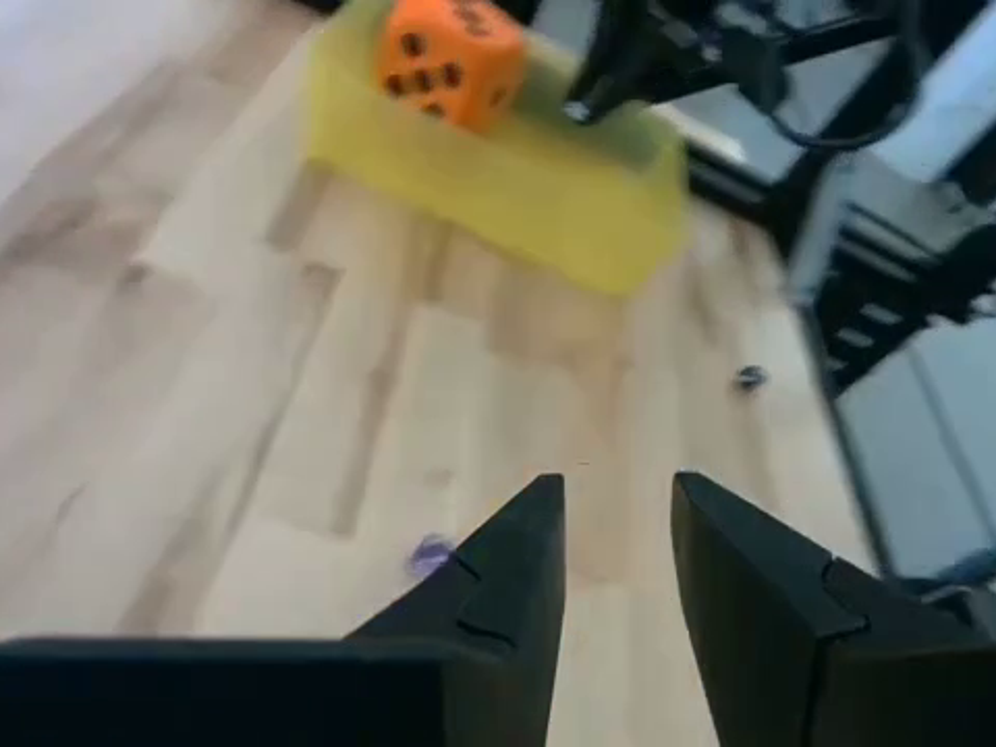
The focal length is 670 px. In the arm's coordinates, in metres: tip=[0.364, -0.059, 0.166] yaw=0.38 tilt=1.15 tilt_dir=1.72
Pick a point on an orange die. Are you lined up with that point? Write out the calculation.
Orange die: pixel (453, 40)
Spot straight below the gripper: below the picture
Error right in the picture ≈ -0.039 m
Error up in the picture ≈ 0.404 m
Picture right, in the arm's axes = (cos(yaw), sin(yaw)) = (cos(0.38), sin(0.38)) = (0.929, 0.371)
Picture up, in the arm's axes = (-sin(yaw), cos(yaw)) = (-0.371, 0.929)
Move = error right * picture right + error up * picture up = -0.039 * (0.929, 0.371) + 0.404 * (-0.371, 0.929) = (-0.186, 0.361) m
New position = tip + move = (0.364, -0.059) + (-0.186, 0.361) = (0.178, 0.302) m
Distance to move = sqrt((-0.186)^2 + 0.361^2) = 0.406 m
Lined up (within 0.02 m)? 0.406 >= 0.02, so no
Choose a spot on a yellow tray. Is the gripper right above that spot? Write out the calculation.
Yellow tray: pixel (567, 189)
Spot straight below the gripper: below the picture
Error right in the picture ≈ 0.052 m
Error up in the picture ≈ 0.305 m
Picture right, in the arm's axes = (cos(yaw), sin(yaw)) = (cos(0.38), sin(0.38)) = (0.929, 0.371)
Picture up, in the arm's axes = (-sin(yaw), cos(yaw)) = (-0.371, 0.929)
Move = error right * picture right + error up * picture up = 0.052 * (0.929, 0.371) + 0.305 * (-0.371, 0.929) = (-0.065, 0.303) m
New position = tip + move = (0.364, -0.059) + (-0.065, 0.303) = (0.299, 0.244) m
Distance to move = sqrt((-0.065)^2 + 0.303^2) = 0.310 m
Lined up (within 0.02 m)? 0.310 >= 0.02, so no
